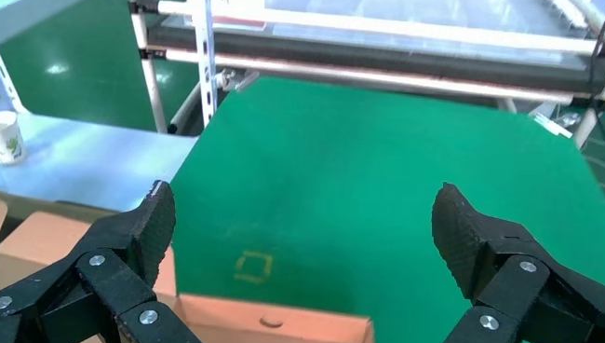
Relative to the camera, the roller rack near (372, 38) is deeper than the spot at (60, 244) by 22.7 inches.
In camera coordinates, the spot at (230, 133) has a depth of 23.3 inches.
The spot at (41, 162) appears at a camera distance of 28.0 inches.
